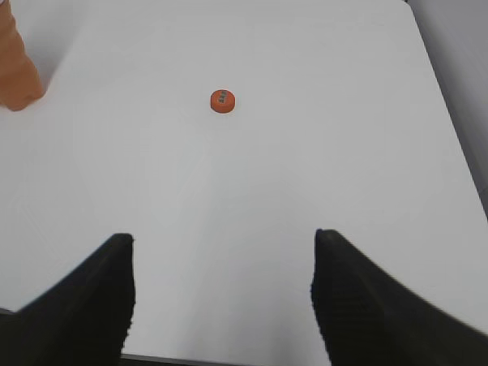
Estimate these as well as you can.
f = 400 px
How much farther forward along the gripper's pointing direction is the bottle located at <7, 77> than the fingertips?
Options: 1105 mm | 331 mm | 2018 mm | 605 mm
331 mm
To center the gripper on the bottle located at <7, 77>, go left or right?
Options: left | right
left
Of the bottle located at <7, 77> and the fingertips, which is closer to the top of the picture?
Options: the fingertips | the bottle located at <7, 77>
the bottle located at <7, 77>
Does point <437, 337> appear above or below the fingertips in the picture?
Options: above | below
below
